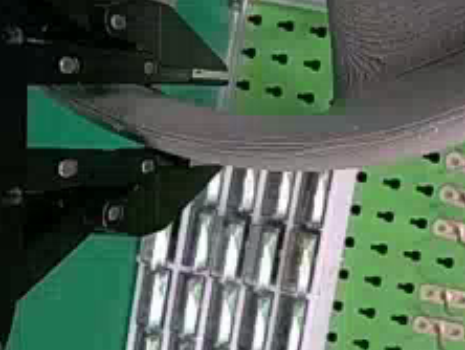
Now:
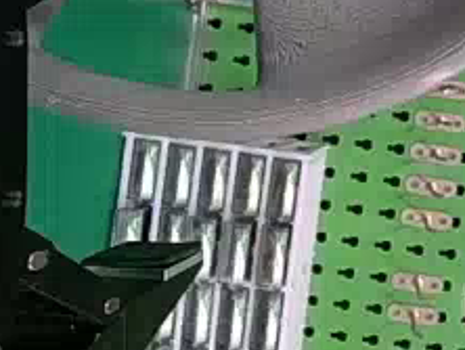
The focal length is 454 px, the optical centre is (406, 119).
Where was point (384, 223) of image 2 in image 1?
[415, 232]
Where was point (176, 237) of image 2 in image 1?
[205, 236]
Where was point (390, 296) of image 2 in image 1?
[417, 308]
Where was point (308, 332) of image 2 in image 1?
[332, 337]
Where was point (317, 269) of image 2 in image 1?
[344, 274]
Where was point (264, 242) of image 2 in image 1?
[292, 244]
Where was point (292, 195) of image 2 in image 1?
[322, 201]
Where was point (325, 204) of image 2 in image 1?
[356, 209]
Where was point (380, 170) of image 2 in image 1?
[413, 178]
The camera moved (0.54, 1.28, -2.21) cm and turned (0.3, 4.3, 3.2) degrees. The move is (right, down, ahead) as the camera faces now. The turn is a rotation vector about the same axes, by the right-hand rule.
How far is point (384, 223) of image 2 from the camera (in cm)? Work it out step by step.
Match in image 1: (415, 232)
Lens distortion: small
With the camera's turn undone = (415, 232) rotated by (-0.3, -4.3, -3.2) degrees = (387, 235)
Shift in y = 235 - 223 = 12 px
Pixels from centre = 235 - 119 = 116 px
Depth = (focal length · move down - pixels from centre · move ahead) / shift = (454 · 1.28 - 116 · (-2.21)) / 12 = (581.12 - (-256.36)) / 12 = 837.48 / 12 = 69.8 cm
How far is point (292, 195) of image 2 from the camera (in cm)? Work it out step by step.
Match in image 1: (322, 201)
Lens distortion: small
With the camera's turn undone = (322, 201) rotated by (-0.3, -4.3, -3.2) degrees = (291, 210)
Shift in y = 210 - 195 = 15 px
Pixels from centre = 210 - 119 = 91 px
Depth = (focal length · move down - pixels from centre · move ahead) / shift = (454 · 1.28 - 91 · (-2.21)) / 15 = (581.12 - (-201.11)) / 15 = 782.23 / 15 = 52.1 cm
